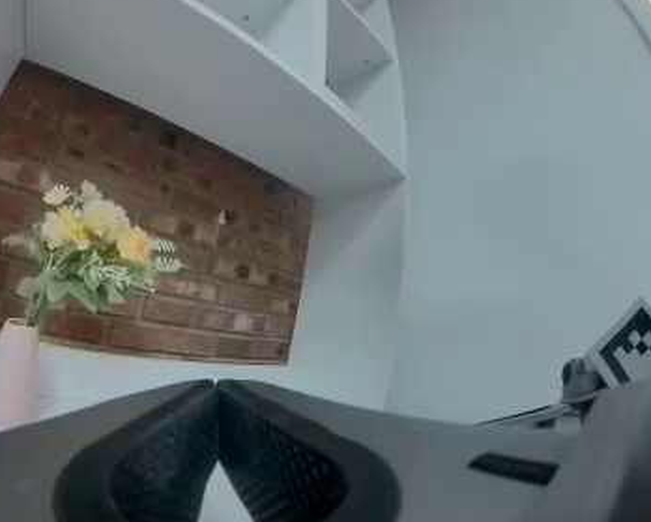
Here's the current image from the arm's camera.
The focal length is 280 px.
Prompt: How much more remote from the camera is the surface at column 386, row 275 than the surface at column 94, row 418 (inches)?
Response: 20.0 inches

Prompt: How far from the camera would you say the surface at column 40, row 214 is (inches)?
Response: 11.3 inches

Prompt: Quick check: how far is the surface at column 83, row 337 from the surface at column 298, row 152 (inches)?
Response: 20.5 inches

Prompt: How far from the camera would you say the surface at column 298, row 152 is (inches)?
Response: 20.1 inches

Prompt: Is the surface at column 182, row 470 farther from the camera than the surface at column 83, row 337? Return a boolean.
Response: false

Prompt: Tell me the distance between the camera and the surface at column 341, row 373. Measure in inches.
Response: 22.3 inches

